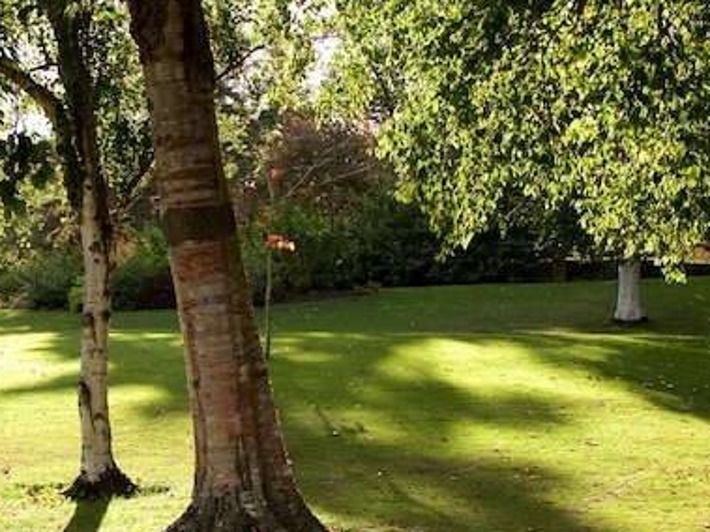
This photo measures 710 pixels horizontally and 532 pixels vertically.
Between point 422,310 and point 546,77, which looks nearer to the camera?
point 546,77

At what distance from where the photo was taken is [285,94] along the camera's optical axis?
12.0m

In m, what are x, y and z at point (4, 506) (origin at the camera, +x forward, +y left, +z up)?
(10.97, 3.02, -2.07)

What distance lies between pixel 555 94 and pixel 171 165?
330 cm

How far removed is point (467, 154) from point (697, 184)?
5.71ft

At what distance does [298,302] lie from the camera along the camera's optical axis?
34.9 metres

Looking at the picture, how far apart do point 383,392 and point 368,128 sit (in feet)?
62.9

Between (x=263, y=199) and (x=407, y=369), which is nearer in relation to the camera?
(x=407, y=369)

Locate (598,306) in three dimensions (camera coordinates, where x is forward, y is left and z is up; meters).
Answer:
(30.76, -5.71, -0.91)

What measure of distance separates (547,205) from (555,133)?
3.67ft

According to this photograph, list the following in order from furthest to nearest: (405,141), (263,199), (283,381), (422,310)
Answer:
(263,199) > (422,310) > (283,381) > (405,141)

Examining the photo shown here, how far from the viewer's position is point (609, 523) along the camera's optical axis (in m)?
10.7

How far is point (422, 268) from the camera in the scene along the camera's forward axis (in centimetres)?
3897

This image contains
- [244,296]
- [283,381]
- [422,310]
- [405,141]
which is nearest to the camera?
[244,296]

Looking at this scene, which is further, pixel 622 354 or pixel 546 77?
pixel 622 354

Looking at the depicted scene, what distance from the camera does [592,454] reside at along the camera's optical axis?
1406 centimetres

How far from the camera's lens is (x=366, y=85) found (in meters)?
10.9

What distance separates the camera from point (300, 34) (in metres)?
11.5

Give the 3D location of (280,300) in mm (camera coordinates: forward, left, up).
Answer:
(35207, 2086, -937)

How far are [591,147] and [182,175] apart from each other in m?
3.93

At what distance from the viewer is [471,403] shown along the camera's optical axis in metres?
17.5

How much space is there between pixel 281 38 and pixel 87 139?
2023 mm

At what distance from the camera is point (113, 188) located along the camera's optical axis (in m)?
12.9
